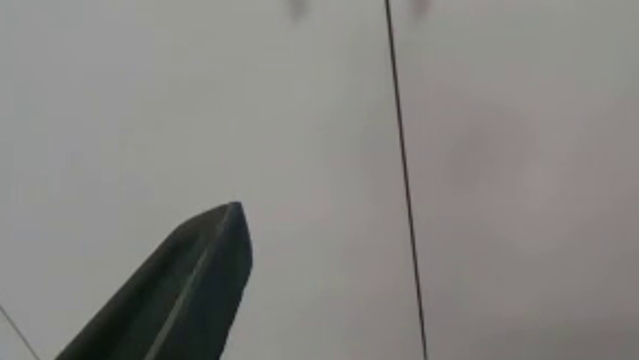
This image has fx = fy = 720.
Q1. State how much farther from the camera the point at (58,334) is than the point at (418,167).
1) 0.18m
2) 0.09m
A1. 1)

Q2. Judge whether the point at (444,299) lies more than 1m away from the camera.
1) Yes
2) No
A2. 2)

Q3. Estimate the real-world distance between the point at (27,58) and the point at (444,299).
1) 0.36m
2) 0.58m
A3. 1)

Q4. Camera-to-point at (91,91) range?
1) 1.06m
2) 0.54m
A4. 2)

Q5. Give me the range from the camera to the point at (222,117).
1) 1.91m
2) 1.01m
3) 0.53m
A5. 3)

